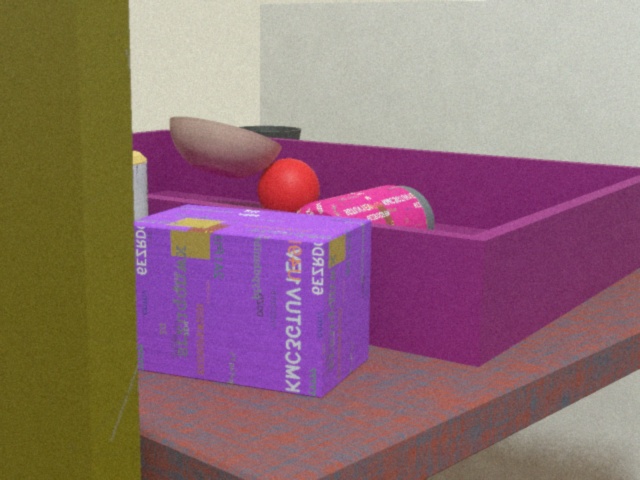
Query: What's the camera depth reading for the box at pixel column 253, row 297?
Result: 543 mm.
Query: what is distance of the spot at pixel column 220, row 274 to the camera
Result: 548 mm.
Query: I'd like the distance from the camera to the bowl at pixel column 222, row 147.
Result: 971 mm.
Query: Let me know the depth of the spot at pixel column 419, row 135.
Result: 1521 mm.
Query: Tell me the distance from the viewpoint to the spot at pixel column 481, row 360.
Result: 595 mm.
Query: whats closer to the camera the spot at pixel column 209, row 130 or the spot at pixel column 629, row 147
Result: The spot at pixel column 209, row 130.
Query: Tell me the distance between the camera and the spot at pixel column 354, row 472.
Result: 464 mm.
Query: What's the depth of the spot at pixel column 279, row 470 in this frame?
Result: 449 mm.
